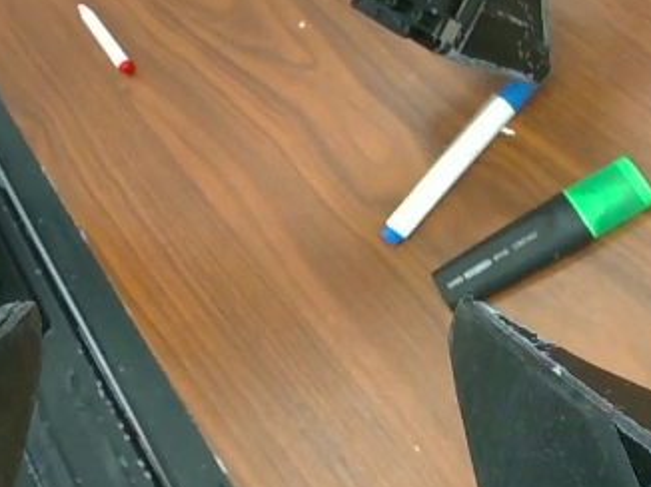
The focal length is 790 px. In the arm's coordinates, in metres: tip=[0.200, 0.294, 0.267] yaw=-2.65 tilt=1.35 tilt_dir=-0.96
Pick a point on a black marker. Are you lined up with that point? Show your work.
Black marker: at (504, 256)
Where the gripper would land, going straight down: (490, 478)
Offset right in the image ≈ 0.021 m
Offset up in the image ≈ 0.098 m
Image right, in the arm's axes = (cos(yaw), sin(yaw)) = (cos(-2.65), sin(-2.65)) = (-0.882, -0.472)
Image up, in the arm's axes = (-sin(yaw), cos(yaw)) = (0.472, -0.882)
Move = offset right × image right + offset up × image up = 0.021 × (-0.882, -0.472) + 0.098 × (0.472, -0.882) = (0.028, -0.096) m
Goal = tip + move = (0.200, 0.294) + (0.028, -0.096) = (0.228, 0.198) m
Distance to move = √(0.028² + (-0.096)²) = 0.100 m
Lined up (within 0.02 m)? 0.100 ≥ 0.02, so no
